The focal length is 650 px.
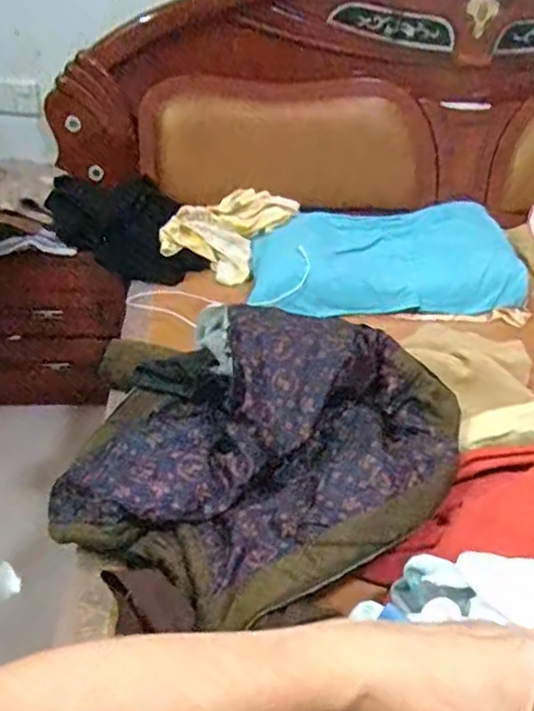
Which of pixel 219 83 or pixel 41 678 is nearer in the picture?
pixel 41 678

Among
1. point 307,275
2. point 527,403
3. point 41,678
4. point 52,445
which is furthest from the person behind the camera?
point 52,445

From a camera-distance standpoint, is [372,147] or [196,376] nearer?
[196,376]

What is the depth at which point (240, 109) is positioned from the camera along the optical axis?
67.95 inches

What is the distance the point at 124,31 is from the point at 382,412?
1262mm

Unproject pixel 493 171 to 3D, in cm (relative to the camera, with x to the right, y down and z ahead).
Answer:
(63.2, -51.2, 180.4)

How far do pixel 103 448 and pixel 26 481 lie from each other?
102.4cm

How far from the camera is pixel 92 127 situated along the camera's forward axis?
173.7 centimetres

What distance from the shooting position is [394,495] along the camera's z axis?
0.839m

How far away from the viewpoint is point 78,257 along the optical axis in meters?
1.677

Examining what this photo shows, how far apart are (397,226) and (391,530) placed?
3.244 feet

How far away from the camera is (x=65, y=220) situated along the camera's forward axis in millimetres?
1658

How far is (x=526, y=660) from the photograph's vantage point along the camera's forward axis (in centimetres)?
27.9

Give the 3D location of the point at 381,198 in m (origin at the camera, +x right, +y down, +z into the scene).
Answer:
(0.325, -0.445, 1.836)

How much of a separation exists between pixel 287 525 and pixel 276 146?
124.6cm

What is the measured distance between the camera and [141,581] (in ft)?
2.616

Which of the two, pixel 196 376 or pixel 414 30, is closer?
pixel 196 376

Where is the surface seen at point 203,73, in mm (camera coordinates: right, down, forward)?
(-167, -738, 1714)

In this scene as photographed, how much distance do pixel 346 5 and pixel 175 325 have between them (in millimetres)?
974

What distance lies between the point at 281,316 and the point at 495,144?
43.78 inches

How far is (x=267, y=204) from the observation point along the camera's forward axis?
1666 millimetres

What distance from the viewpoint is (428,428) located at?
0.955 meters

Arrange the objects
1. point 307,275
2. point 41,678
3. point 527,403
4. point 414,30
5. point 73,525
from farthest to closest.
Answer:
point 414,30
point 307,275
point 527,403
point 73,525
point 41,678
